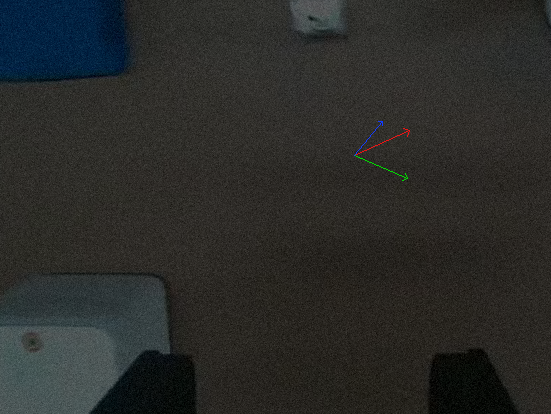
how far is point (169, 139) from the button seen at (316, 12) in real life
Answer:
195 mm.
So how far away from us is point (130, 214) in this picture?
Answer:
568 mm.
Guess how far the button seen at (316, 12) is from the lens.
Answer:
433 mm.
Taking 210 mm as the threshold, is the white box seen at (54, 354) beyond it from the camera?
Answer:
Yes.
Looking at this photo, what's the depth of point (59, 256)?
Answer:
590 mm.
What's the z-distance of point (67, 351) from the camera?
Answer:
477 mm.
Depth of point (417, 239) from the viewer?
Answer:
528 mm.
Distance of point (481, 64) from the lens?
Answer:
481 mm.
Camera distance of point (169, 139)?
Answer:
545 mm.
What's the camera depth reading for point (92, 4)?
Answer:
497 mm.
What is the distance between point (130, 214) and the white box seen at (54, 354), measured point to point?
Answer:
148 mm.
